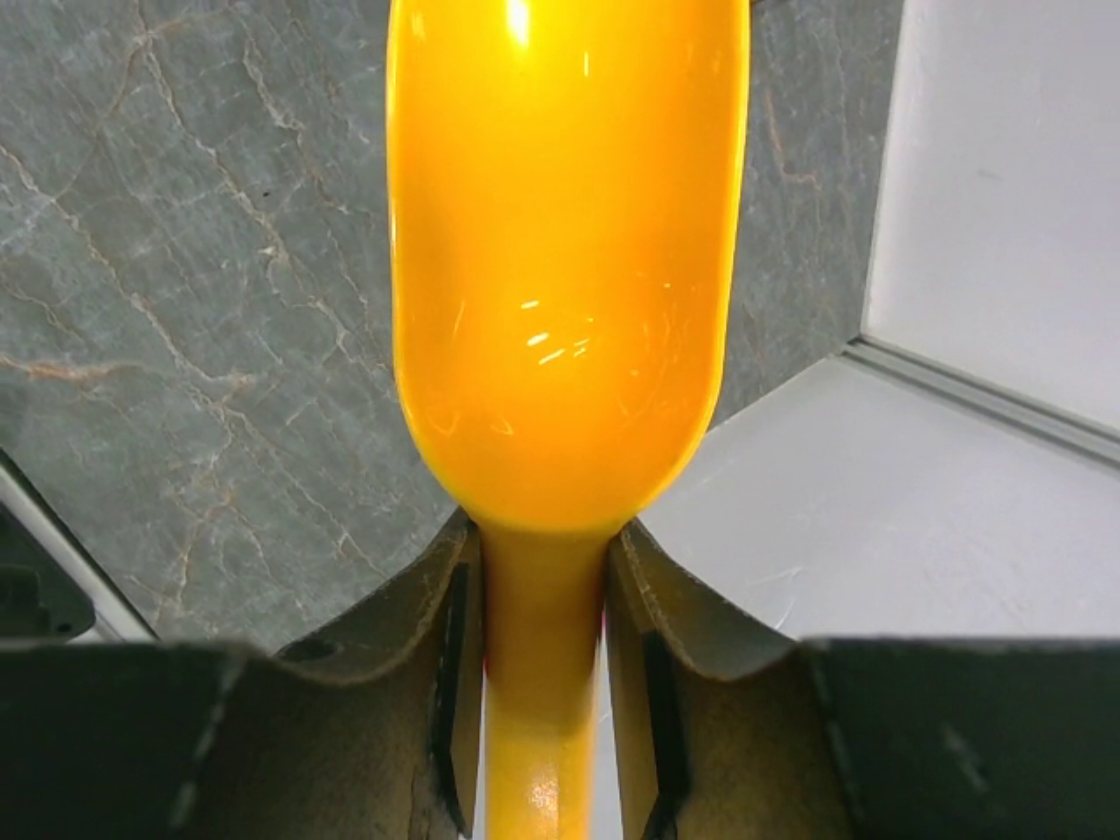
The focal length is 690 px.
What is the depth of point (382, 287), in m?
0.402
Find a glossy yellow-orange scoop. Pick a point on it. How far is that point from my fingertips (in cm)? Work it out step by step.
Where the fingertips would meet: at (548, 517), depth ≈ 14.9 cm
Glossy yellow-orange scoop: at (566, 132), depth ≈ 9.8 cm
Forward = object depth − fingertip depth = 9.8 − 14.9 = -5.1 cm
Right of the fingertips ≈ 0.3 cm
Down from the fingertips ≈ -6.2 cm
Total distance = √(forward² + right² + down²) = √((-5.1)² + 0.3² + (-6.2)²) = 8.0 cm
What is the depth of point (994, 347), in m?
0.670
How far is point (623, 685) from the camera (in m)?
0.102
